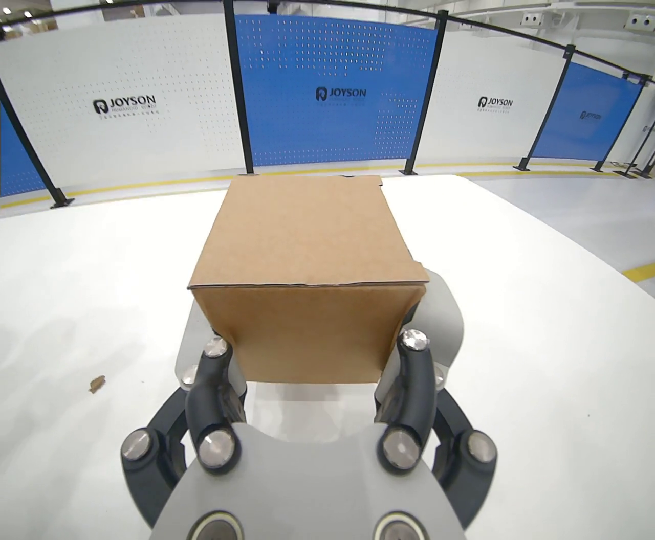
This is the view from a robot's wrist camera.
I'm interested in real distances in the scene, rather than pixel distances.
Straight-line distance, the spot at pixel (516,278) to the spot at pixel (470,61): 230.0 centimetres.
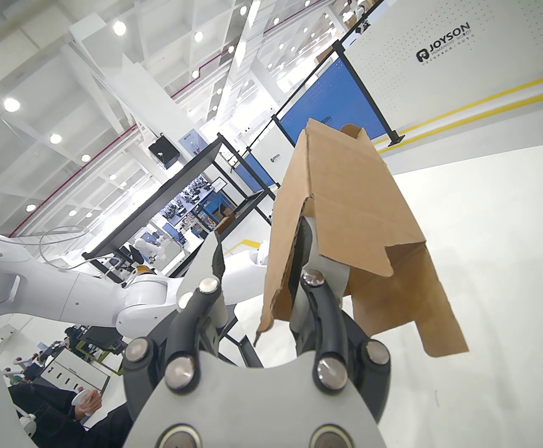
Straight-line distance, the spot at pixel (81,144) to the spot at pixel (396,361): 570.7 centimetres.
